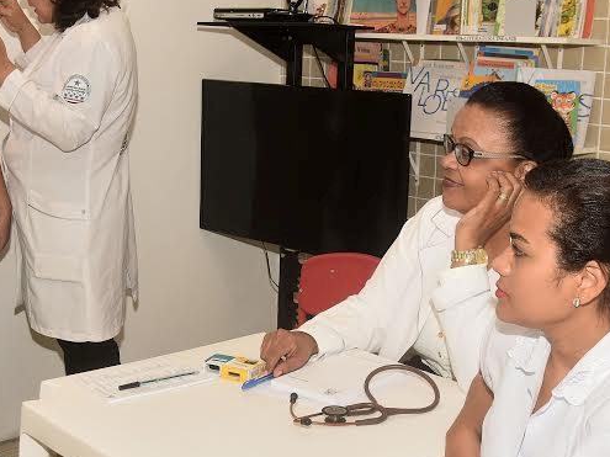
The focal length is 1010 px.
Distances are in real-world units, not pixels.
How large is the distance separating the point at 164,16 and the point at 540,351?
2.61 metres

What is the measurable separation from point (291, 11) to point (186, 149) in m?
0.69

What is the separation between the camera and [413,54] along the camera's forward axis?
12.3ft

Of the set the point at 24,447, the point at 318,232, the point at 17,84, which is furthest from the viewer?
the point at 318,232

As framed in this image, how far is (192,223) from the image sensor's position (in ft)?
13.3

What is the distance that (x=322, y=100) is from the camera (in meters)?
3.52

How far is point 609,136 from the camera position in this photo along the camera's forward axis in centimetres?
326

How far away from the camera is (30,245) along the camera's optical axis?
3.07 meters

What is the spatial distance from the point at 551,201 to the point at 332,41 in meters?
2.39

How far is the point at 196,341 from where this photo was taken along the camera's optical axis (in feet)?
13.6

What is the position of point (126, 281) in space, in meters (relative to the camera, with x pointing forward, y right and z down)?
(3.31, -0.58, 0.17)

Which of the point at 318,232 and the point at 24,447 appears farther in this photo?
the point at 318,232

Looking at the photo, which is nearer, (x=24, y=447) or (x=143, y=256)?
(x=24, y=447)

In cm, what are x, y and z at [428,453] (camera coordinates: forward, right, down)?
(166, 20, 37)

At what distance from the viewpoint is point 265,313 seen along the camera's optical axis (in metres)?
4.39

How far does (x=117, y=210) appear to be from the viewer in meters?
3.11

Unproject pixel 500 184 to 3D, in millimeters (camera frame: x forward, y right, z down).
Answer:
(2032, 394, -89)

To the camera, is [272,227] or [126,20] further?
[272,227]

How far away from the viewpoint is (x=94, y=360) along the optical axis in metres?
3.14

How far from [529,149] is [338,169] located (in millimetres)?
1485

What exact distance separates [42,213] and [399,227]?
113cm

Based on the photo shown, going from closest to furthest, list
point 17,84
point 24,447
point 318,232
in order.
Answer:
point 24,447 < point 17,84 < point 318,232

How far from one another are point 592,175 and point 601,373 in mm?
273
